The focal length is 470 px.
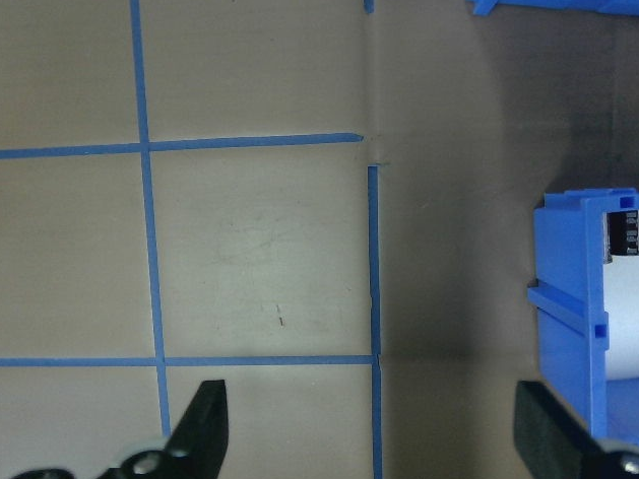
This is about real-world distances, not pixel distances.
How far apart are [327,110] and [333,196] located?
0.291 ft

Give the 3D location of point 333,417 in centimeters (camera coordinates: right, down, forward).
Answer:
(1.6, 19.7, 51.8)

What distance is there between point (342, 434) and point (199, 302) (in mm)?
215

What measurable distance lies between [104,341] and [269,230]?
229mm

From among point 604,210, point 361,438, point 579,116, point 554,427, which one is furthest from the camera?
point 361,438

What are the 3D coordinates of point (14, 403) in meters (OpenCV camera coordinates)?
(-0.356, 0.192, 0.549)

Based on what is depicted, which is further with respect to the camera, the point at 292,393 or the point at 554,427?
the point at 292,393

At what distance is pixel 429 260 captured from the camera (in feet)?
1.612

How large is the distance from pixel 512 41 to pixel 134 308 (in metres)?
0.484

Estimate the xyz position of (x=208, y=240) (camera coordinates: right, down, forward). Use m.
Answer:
(-0.120, 0.001, 0.509)

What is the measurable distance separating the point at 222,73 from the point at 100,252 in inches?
9.30

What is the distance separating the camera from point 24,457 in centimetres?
55.6

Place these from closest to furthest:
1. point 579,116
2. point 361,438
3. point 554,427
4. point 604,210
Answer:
point 554,427
point 604,210
point 579,116
point 361,438

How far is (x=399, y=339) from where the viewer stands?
503 mm

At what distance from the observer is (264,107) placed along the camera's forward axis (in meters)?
0.489

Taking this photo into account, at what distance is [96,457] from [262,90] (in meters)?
0.459

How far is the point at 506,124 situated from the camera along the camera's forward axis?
471mm

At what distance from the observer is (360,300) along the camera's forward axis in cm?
50.2

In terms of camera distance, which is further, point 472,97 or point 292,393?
point 292,393

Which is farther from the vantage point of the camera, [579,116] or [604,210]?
[579,116]

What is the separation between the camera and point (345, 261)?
1.636 ft

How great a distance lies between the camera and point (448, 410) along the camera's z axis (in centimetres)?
50.7

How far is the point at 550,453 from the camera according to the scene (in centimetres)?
11.6
